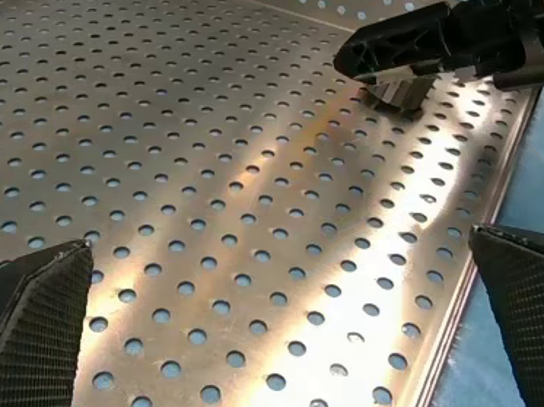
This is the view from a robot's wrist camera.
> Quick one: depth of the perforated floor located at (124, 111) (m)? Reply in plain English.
Looking through the camera, the perforated floor located at (124, 111) is about 0.293 m away.
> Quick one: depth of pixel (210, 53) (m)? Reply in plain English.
Looking through the camera, pixel (210, 53) is about 0.351 m away.
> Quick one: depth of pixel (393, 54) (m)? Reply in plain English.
Looking through the camera, pixel (393, 54) is about 0.292 m away.
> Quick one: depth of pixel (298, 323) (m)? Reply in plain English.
Looking through the camera, pixel (298, 323) is about 0.208 m away.
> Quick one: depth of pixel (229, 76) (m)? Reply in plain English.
Looking through the camera, pixel (229, 76) is about 0.332 m away.
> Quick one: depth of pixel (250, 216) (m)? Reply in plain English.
Looking through the camera, pixel (250, 216) is about 0.247 m away.
